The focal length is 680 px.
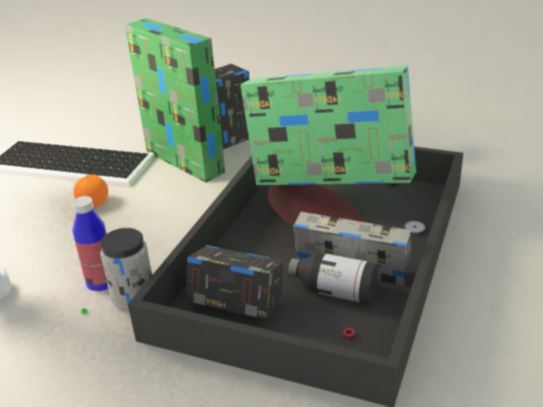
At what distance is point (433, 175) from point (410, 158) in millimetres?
209

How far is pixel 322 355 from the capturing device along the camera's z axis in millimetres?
902

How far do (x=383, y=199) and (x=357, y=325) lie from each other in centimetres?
36.4

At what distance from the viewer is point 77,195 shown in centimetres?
133.4

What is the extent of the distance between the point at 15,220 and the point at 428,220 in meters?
0.806

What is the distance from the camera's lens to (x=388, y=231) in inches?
42.55

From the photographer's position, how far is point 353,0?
248.3 cm

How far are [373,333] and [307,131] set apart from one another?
38.8 centimetres

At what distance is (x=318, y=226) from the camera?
110.5cm

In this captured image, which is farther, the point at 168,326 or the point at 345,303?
the point at 345,303

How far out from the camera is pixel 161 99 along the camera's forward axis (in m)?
1.415

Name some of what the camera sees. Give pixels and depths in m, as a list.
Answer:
- box (331, 127): 1.192 m
- jar (125, 264): 1.042 m
- gear (415, 228): 1.231 m

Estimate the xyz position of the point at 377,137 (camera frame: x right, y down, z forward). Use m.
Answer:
(0.183, -0.114, 1.168)

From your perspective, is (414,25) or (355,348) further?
(414,25)

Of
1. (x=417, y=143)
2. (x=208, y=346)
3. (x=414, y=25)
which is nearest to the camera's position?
(x=208, y=346)

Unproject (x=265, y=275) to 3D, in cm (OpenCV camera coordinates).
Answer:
(-0.8, 10.9, 101.2)

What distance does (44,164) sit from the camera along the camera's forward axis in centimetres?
150.0

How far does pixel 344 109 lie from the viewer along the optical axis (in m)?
1.171
